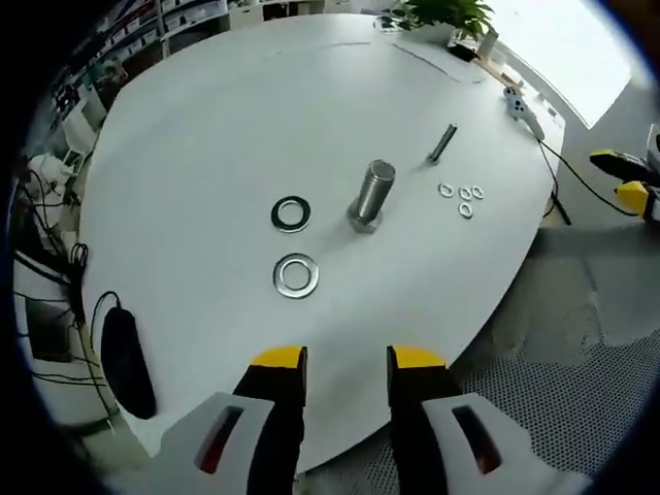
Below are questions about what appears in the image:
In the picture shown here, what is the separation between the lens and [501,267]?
0.20 meters

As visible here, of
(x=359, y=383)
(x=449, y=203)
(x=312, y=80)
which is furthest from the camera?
(x=312, y=80)

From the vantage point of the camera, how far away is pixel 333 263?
0.581ft

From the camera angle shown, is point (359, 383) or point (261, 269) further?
point (261, 269)

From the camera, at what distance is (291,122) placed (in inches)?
8.98

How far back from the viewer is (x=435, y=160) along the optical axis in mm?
224

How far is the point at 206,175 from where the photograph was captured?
0.629 ft

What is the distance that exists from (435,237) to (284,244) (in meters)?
0.14

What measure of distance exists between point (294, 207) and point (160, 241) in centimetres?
14.7

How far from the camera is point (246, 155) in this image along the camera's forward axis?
0.672ft

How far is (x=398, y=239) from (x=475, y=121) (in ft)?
1.04

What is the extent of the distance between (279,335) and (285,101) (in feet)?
0.94

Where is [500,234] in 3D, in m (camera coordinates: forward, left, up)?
(0.211, -0.187, 0.019)

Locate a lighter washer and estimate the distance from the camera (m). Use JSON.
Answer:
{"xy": [296, 275], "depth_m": 0.170}

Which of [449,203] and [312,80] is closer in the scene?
[449,203]

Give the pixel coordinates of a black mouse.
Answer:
[121,361]

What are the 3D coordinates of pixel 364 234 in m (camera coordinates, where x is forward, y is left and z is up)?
(0.189, -0.018, 0.014)

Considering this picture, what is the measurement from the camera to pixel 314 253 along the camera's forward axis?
17.8cm

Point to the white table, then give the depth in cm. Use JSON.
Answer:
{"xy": [227, 124], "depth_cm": 22.0}

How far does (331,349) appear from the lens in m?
0.15
